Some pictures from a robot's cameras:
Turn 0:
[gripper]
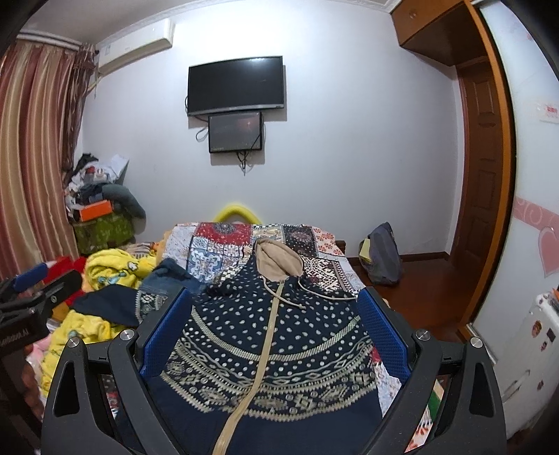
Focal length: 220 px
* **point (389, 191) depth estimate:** 159.4 cm.
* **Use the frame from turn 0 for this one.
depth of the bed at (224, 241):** 88.8 cm.
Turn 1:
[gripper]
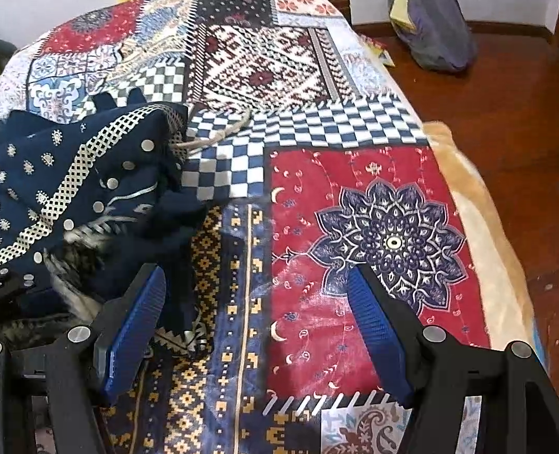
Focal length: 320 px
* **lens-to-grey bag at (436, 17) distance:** 96.6 cm.
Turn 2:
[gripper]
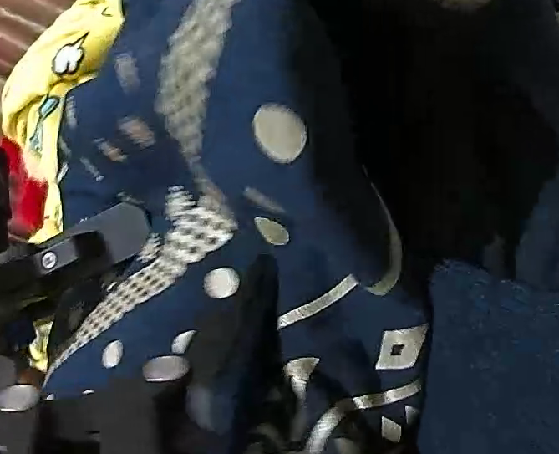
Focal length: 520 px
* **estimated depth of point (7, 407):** 7.9 cm.
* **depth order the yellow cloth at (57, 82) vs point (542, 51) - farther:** The yellow cloth at (57, 82).
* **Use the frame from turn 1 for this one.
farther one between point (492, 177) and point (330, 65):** Point (492, 177).
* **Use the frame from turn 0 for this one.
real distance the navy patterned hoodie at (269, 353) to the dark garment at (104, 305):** 51.5 cm.
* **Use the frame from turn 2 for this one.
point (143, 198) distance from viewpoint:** 15.8 cm.
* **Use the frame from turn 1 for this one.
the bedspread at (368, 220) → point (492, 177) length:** 86.3 cm.
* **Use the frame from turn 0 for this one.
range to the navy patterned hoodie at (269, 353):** 37.0 cm.
